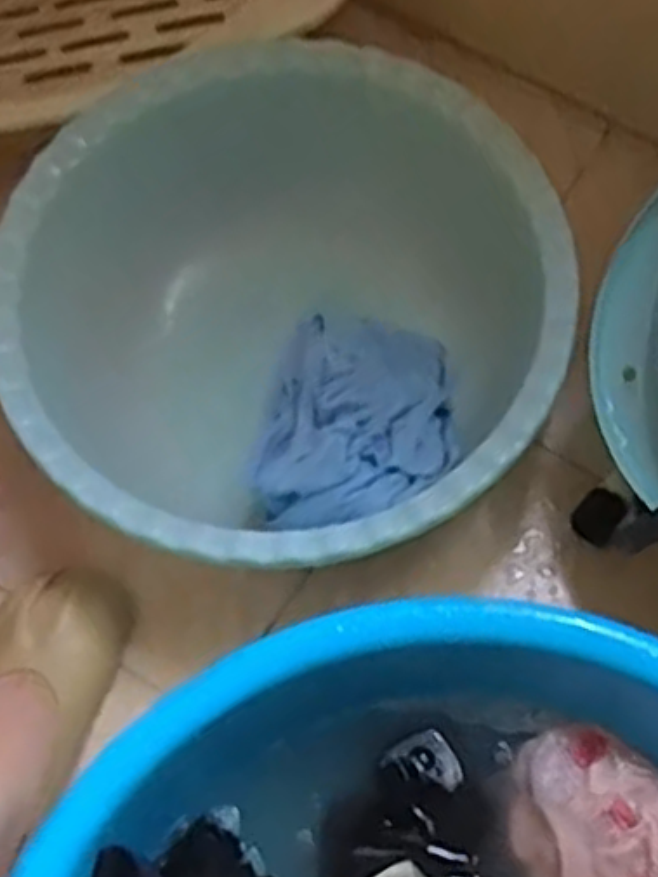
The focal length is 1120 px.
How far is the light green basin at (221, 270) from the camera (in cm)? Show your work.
Edges: (0, 302), (579, 302)
Real size ~ 41.7 cm
Size in pixels = 579 - 0 = 579 px
Distance from the camera = focal length * real size / size in pixels = 1120 * 41.7 / 579 = 80.7 cm
